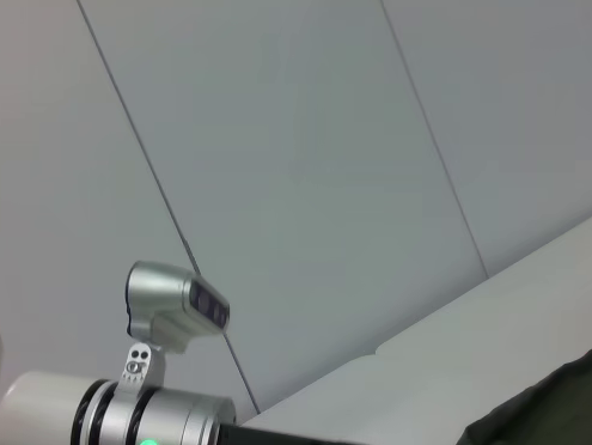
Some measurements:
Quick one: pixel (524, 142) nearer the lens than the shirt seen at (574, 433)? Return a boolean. False
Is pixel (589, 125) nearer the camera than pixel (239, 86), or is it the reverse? Should be pixel (239, 86).
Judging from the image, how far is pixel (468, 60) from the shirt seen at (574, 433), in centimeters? About 61.7 cm, straight-line.
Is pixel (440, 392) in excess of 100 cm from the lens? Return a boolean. False
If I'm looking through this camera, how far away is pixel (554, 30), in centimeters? Somewhere near 108.6 cm.
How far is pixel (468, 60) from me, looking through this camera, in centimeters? Maybe 102.9 cm.
